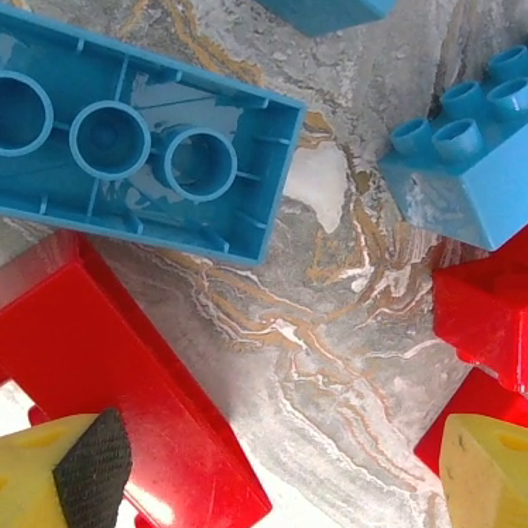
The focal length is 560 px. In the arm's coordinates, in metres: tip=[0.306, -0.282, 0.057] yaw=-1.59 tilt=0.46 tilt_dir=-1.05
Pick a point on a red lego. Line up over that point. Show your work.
Red lego: pixel (115, 384)
Going straight down, the gripper lands at: (206, 350)
Offset right in the image ~ -0.024 m
Offset up in the image ~ 0.012 m (measured in the arm's xy plane; from this camera angle, the point appears below the landing spot)
Image right, in the arm's axes = (cos(yaw), sin(yaw)) = (cos(-1.59), sin(-1.59)) = (-0.019, -1.000)
Image up, in the arm's axes = (-sin(yaw), cos(yaw)) = (1.000, -0.019)
Move = offset right * image right + offset up * image up = -0.024 * (-0.019, -1.000) + 0.012 * (1.000, -0.019) = (0.012, 0.024) m
Target = tip + move = (0.306, -0.282) + (0.012, 0.024) = (0.318, -0.258) m
Length of the move = sqrt(0.012**2 + 0.024**2) = 0.027 m
Lined up to begin with (within 0.02 m)? 0.027 >= 0.02, so no
